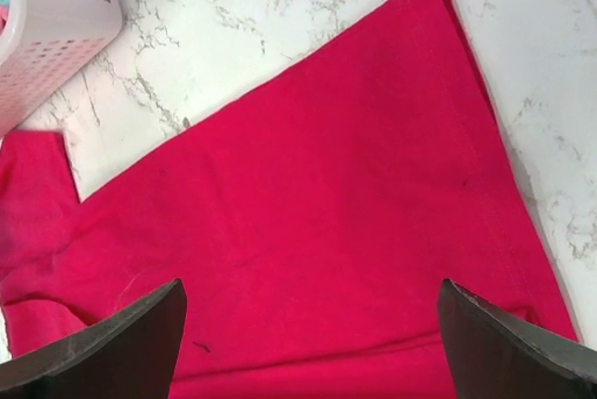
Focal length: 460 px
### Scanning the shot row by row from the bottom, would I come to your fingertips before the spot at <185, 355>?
No.

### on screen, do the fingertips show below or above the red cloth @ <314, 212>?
Below.

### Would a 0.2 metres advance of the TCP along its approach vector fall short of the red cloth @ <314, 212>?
No.

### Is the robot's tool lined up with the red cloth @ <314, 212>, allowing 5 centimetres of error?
No.

